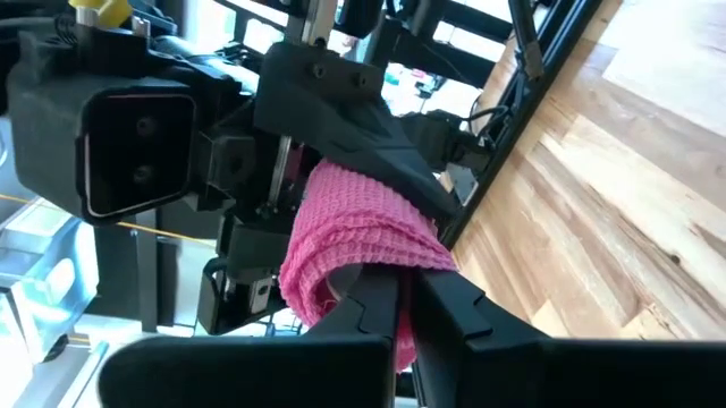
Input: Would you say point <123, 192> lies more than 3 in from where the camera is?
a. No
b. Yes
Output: b
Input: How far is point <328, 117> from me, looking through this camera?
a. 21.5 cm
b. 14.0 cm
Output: b
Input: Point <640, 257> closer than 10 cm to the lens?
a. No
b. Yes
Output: a
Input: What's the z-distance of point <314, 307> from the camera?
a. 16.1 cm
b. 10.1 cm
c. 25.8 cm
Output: b
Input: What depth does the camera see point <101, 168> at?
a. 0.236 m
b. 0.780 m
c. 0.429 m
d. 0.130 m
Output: d
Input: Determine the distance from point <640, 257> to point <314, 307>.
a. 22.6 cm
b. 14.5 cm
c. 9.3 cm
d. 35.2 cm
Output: d
